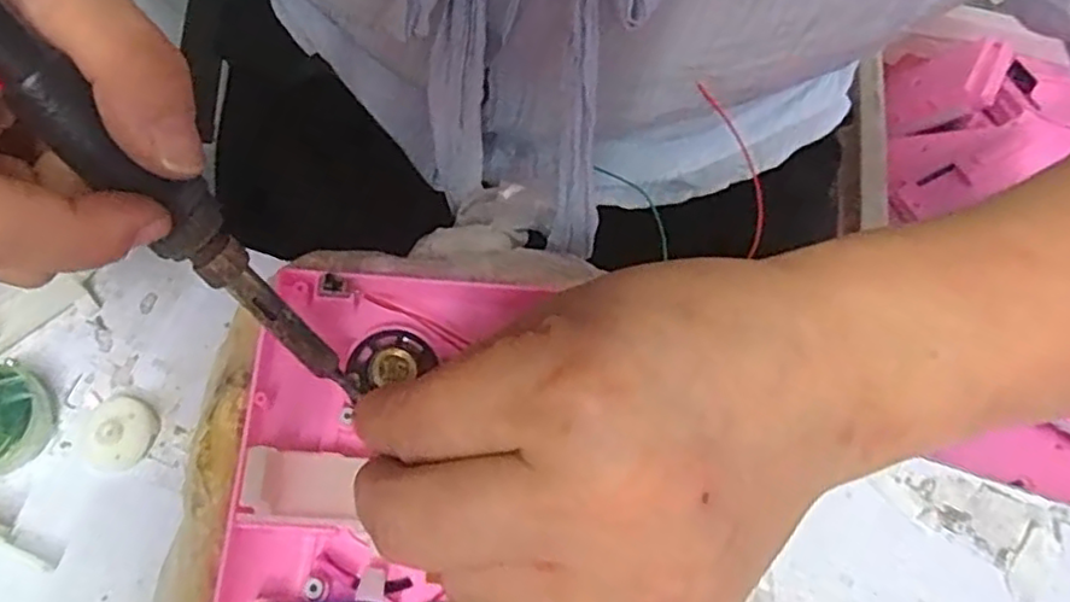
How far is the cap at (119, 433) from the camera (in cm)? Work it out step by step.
Edge pixels: (79, 433), (159, 433)
True span ≈ 2.6 cm
Span in the image = 159 - 79 = 80 px
Focal length ≈ 740 px
Depth = focal length · true span / span in the image = 740 · 2.6 / 80 = 24.1 cm
